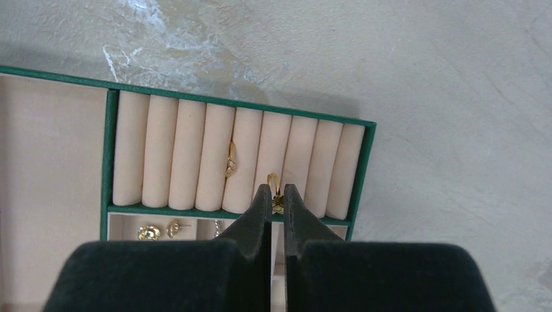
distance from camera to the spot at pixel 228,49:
16.8 centimetres.
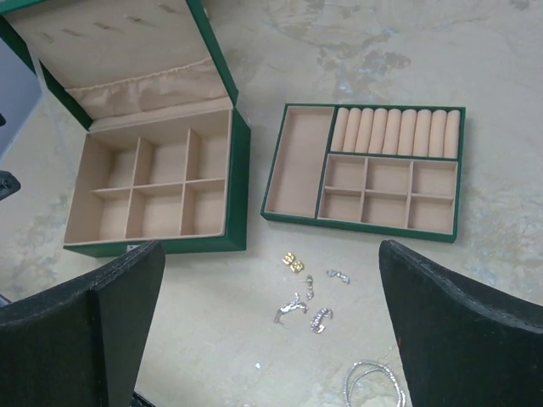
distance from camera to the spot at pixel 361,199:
41.5 centimetres.
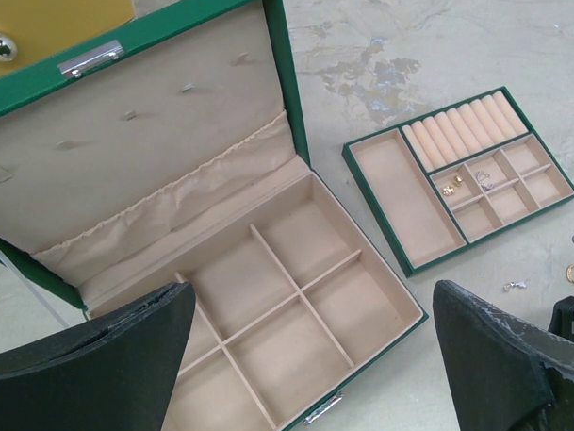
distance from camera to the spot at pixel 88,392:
8.8 centimetres.
